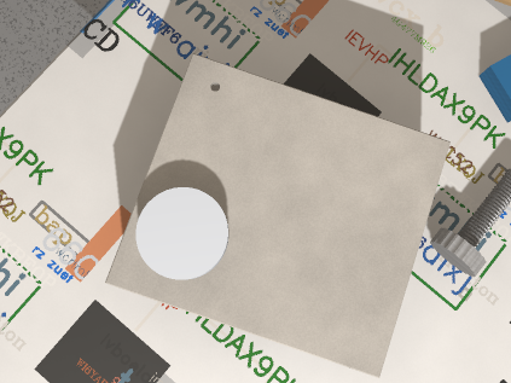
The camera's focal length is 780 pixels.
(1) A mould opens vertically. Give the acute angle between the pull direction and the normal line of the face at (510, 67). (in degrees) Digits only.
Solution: 0
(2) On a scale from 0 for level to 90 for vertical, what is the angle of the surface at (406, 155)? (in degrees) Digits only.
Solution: 0
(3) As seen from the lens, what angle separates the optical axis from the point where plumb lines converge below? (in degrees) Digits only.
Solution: 6
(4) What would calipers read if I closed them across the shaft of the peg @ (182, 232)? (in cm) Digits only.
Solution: 4
